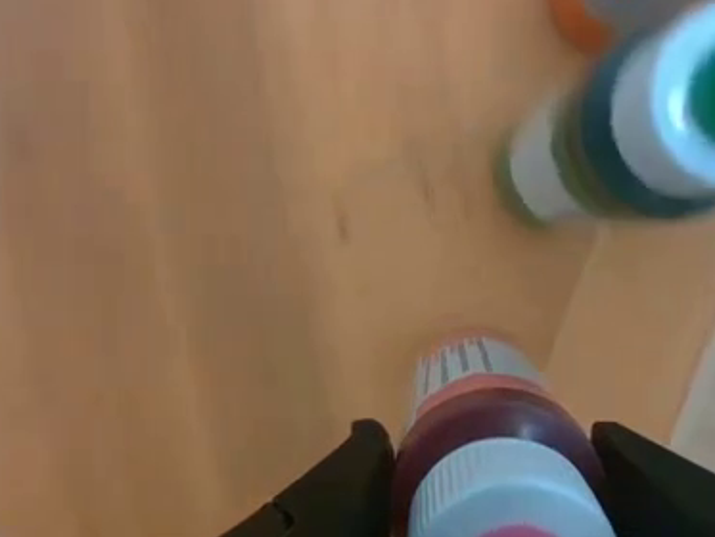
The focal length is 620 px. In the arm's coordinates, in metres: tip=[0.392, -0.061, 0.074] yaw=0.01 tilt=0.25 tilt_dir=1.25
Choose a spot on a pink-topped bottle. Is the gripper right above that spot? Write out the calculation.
Pink-topped bottle: at (493, 516)
Where the gripper would land: (495, 446)
Error right in the image ≈ -0.006 m
Error up in the image ≈ 0.000 m
Image right, in the arm's axes = (cos(yaw), sin(yaw)) = (cos(0.01), sin(0.01)) = (1.000, 0.010)
Image up, in the arm's axes = (-sin(yaw), cos(yaw)) = (-0.010, 1.000)
Move = error right × image right + error up × image up = -0.006 × (1.000, 0.010) + 0.000 × (-0.010, 1.000) = (-0.006, 0.000) m
Goal = tip + move = (0.392, -0.061) + (-0.006, 0.000) = (0.386, -0.061) m
Distance to move = √((-0.006)² + 0.000²) = 0.006 m
Lined up (within 0.02 m)? 0.006 < 0.02, so yes
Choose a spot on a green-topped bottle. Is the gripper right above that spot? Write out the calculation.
Green-topped bottle: at (683, 106)
Where the gripper would land: (495, 446)
Error right in the image ≈ 0.026 m
Error up in the image ≈ 0.055 m
Image right, in the arm's axes = (cos(yaw), sin(yaw)) = (cos(0.01), sin(0.01)) = (1.000, 0.010)
Image up, in the arm's axes = (-sin(yaw), cos(yaw)) = (-0.010, 1.000)
Move = error right × image right + error up × image up = 0.026 × (1.000, 0.010) + 0.055 × (-0.010, 1.000) = (0.025, 0.055) m
Goal = tip + move = (0.392, -0.061) + (0.025, 0.055) = (0.417, -0.006) m
Distance to move = √(0.025² + 0.055²) = 0.060 m
Lined up (within 0.02 m)? 0.060 ≥ 0.02, so no
